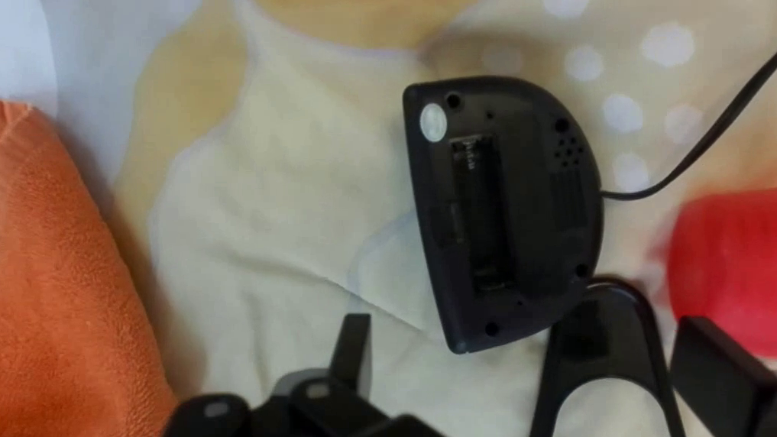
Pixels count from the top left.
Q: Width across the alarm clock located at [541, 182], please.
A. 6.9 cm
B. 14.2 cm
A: A.
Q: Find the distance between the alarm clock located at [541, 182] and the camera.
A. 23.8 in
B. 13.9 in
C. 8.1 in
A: C.
